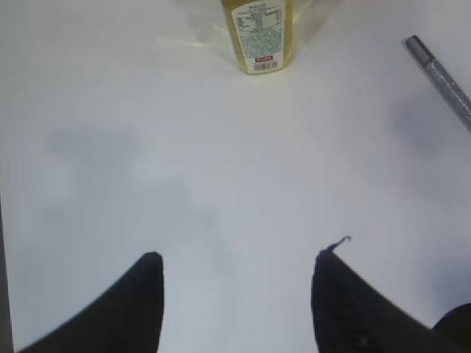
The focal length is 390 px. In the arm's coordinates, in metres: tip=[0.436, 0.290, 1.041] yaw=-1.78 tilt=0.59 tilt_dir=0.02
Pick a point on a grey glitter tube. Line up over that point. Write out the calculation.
Grey glitter tube: pixel (444, 83)
Where the gripper would land: (275, 262)
Offset right in the picture ≈ 0.170 m
Offset up in the picture ≈ 0.176 m
Picture right, in the arm's axes = (cos(yaw), sin(yaw)) = (cos(-1.78), sin(-1.78)) = (-0.208, -0.978)
Picture up, in the arm's axes = (-sin(yaw), cos(yaw)) = (0.978, -0.208)
Move = offset right · picture right + offset up · picture up = 0.170 · (-0.208, -0.978) + 0.176 · (0.978, -0.208) = (0.137, -0.203) m
New position = tip + move = (0.436, 0.290) + (0.137, -0.203) = (0.573, 0.087) m
Distance to move = √(0.137² + (-0.203)²) = 0.245 m
Lined up before moving (within 0.02 m)? 0.245 ≥ 0.02, so no
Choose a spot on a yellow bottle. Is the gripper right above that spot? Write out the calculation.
Yellow bottle: pixel (258, 24)
Where the gripper would land: (275, 262)
Offset right in the picture ≈ -0.007 m
Offset up in the picture ≈ 0.200 m
Picture right, in the arm's axes = (cos(yaw), sin(yaw)) = (cos(-1.78), sin(-1.78)) = (-0.208, -0.978)
Picture up, in the arm's axes = (-sin(yaw), cos(yaw)) = (0.978, -0.208)
Move = offset right · picture right + offset up · picture up = -0.007 · (-0.208, -0.978) + 0.200 · (0.978, -0.208) = (0.197, -0.035) m
New position = tip + move = (0.436, 0.290) + (0.197, -0.035) = (0.633, 0.255) m
Distance to move = √(0.197² + (-0.035)²) = 0.200 m
Lined up (within 0.02 m)? 0.200 ≥ 0.02, so no
